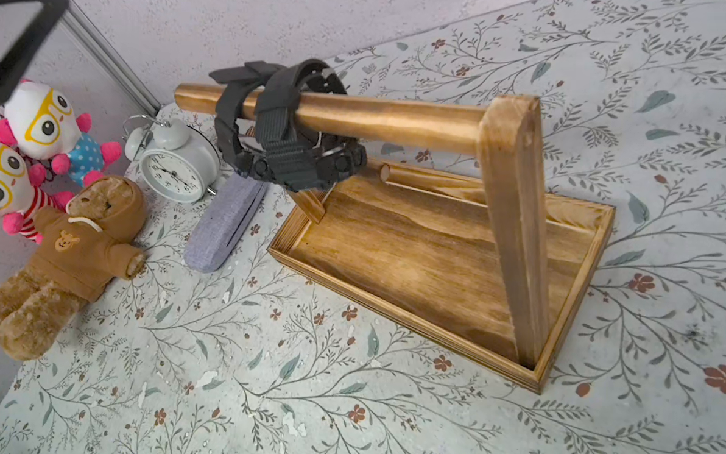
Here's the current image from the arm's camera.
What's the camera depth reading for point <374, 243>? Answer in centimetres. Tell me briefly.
46.1 centimeters.

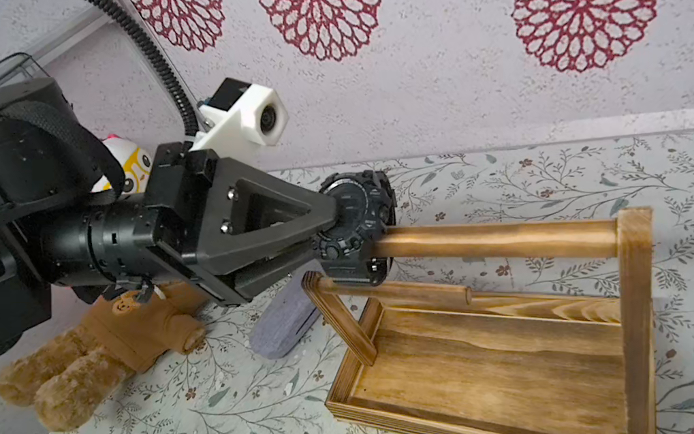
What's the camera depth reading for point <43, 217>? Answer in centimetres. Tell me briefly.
29.7 centimeters.

